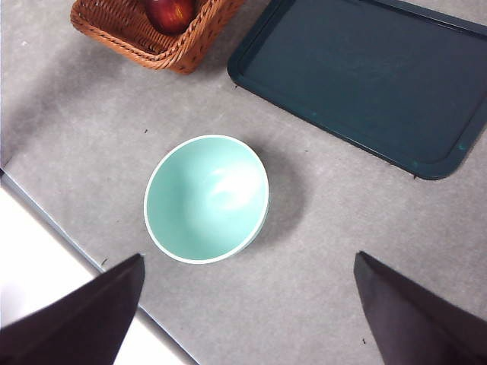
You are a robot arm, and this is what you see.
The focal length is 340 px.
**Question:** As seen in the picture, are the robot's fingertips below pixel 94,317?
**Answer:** Nope.

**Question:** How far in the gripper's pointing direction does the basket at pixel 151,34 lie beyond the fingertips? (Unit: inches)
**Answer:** 15.3 inches.

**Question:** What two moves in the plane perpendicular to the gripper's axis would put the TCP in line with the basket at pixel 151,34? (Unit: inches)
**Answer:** 5.1 inches to the left / 3.5 inches up.

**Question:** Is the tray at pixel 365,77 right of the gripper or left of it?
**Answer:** Right.

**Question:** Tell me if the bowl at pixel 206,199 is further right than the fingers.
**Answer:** Nope.

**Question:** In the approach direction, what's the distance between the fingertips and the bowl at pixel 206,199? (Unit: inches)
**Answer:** 9.1 inches.

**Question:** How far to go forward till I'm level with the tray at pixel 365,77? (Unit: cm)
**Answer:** 26.7 centimeters.

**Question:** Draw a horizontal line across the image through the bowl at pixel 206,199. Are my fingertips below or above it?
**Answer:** Below.

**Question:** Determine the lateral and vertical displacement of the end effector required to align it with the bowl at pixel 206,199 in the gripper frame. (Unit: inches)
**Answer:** 1.8 inches to the left / 3.1 inches down.

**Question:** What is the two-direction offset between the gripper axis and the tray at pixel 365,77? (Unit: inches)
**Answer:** 4.7 inches to the right / 1.7 inches up.

